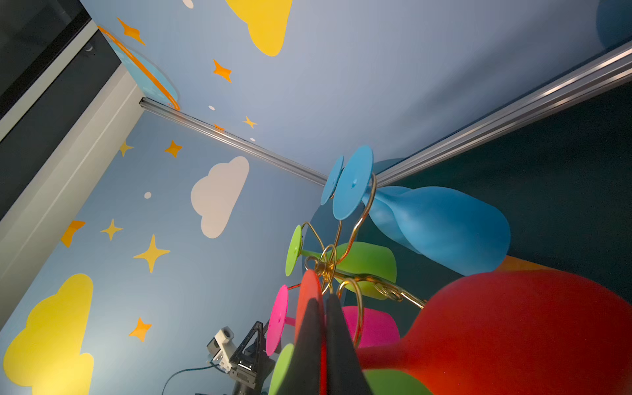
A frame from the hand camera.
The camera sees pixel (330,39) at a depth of 406 mm.
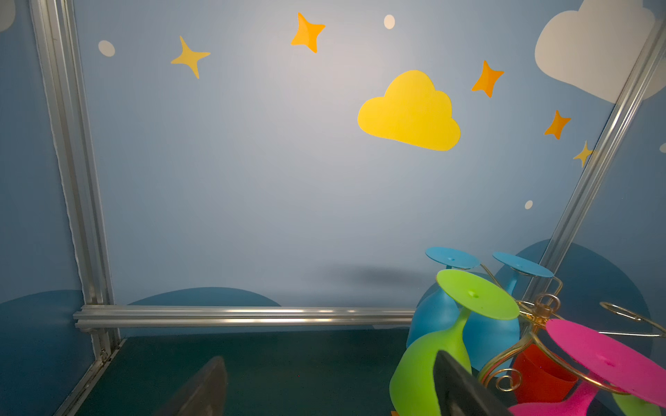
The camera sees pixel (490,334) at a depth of 338 mm.
